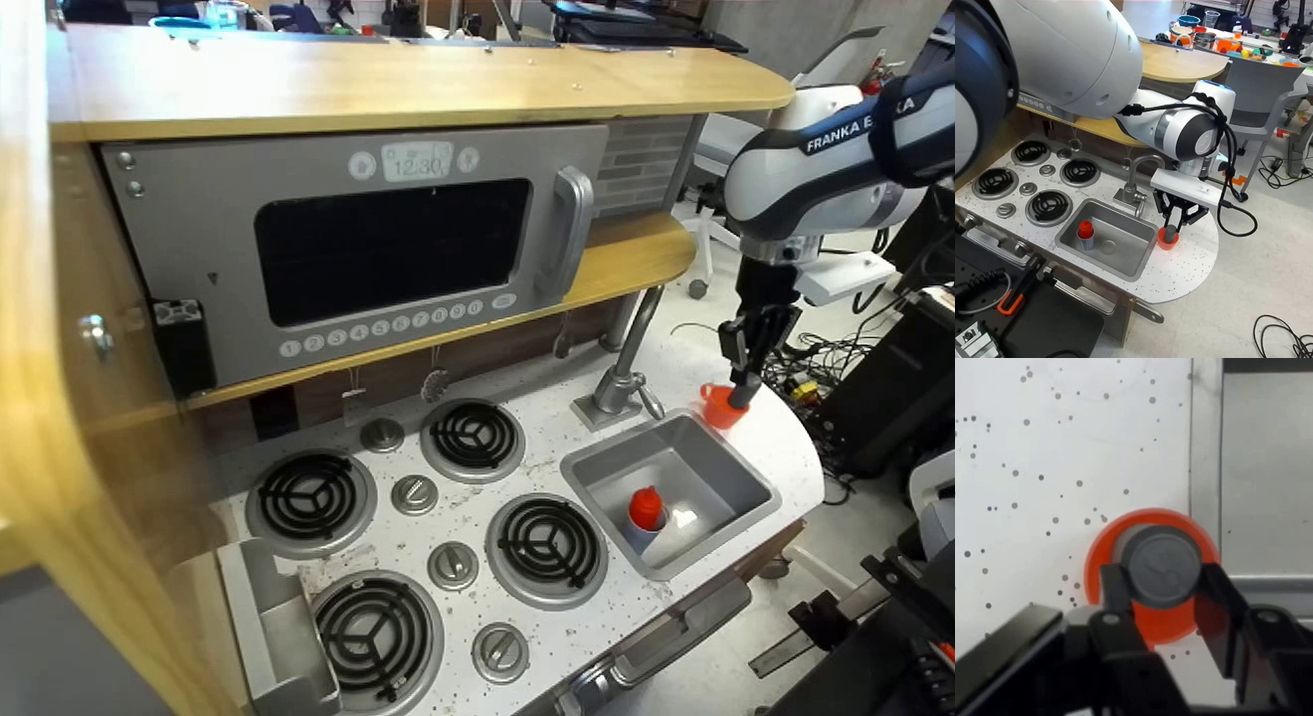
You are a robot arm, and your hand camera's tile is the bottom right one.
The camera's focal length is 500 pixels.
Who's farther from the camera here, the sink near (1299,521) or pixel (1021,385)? the sink near (1299,521)
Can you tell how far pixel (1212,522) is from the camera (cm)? 25.3 centimetres
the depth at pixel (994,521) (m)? 0.249 metres
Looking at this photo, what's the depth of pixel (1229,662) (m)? 0.143 metres
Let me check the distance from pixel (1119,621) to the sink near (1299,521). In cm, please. 23.1 centimetres
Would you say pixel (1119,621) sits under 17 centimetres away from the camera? yes
